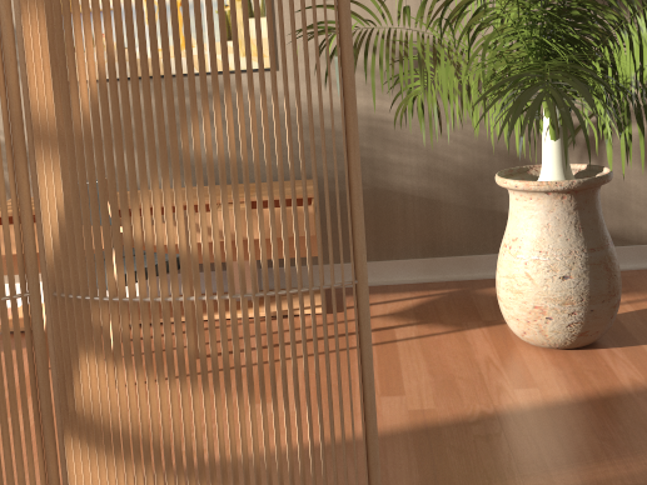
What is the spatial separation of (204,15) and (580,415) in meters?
2.90

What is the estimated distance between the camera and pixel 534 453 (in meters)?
3.66

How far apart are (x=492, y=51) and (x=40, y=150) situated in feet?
8.29

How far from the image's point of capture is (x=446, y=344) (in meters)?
4.84

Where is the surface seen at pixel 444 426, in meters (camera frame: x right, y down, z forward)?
(0.42, 0.64, 3.93)

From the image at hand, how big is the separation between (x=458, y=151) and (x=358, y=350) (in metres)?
3.44

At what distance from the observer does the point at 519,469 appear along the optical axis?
3.54 metres

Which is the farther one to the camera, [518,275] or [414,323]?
[414,323]

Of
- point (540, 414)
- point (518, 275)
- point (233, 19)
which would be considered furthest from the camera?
point (518, 275)

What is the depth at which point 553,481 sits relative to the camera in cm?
344

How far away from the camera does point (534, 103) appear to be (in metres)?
3.63

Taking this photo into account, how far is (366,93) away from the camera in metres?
5.75

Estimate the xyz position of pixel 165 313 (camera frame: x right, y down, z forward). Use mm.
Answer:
(-345, 154, 2448)

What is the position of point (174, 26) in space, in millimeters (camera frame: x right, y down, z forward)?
(-314, -454, 2308)

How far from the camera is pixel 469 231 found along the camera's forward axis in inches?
232

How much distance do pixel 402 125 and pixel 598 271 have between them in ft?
5.35

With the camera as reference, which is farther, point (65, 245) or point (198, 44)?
point (65, 245)

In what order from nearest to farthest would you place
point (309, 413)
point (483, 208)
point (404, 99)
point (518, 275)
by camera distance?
point (309, 413), point (518, 275), point (404, 99), point (483, 208)

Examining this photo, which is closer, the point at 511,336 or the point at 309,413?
the point at 309,413

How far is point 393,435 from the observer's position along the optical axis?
388cm

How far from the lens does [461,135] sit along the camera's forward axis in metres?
5.79

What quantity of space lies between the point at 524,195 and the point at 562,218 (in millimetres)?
175

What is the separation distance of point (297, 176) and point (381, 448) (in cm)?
233
